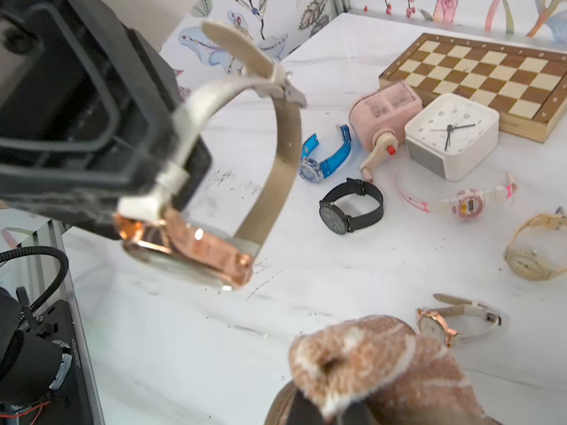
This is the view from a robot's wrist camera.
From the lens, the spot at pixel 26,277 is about 59.4 centimeters away.
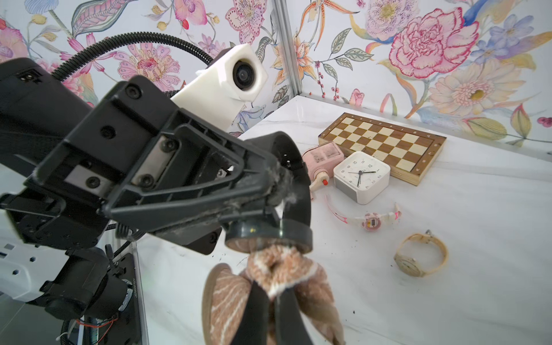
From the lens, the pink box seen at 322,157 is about 43.3 centimeters away.
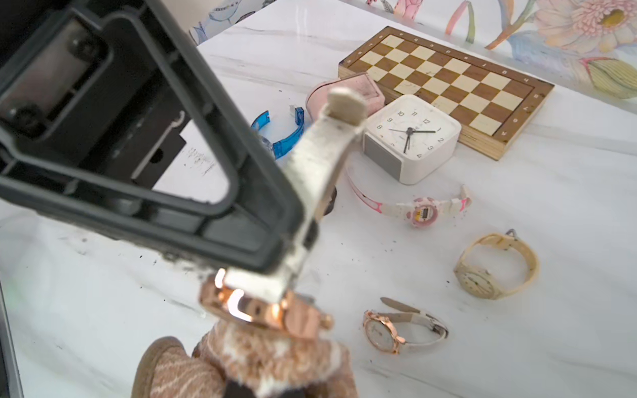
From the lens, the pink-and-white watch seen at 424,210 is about 38.3 centimeters away.
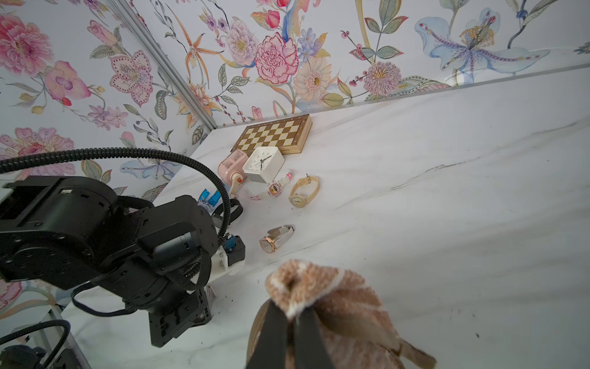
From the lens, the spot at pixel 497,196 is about 28.6 centimeters away.
